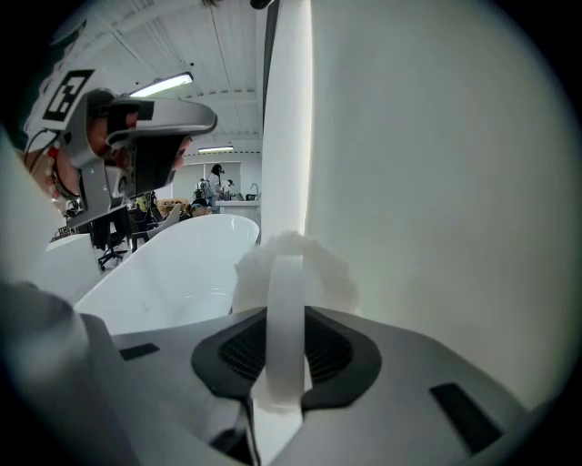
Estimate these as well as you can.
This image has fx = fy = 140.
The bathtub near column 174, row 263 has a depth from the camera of 649 mm.
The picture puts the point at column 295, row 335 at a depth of 88 mm.
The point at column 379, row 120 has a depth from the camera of 145 mm.
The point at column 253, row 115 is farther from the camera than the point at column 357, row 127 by 2050 mm.
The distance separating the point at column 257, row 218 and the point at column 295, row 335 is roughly 1374 mm.
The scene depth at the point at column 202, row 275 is 741 mm.
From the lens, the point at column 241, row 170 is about 3717 mm away.
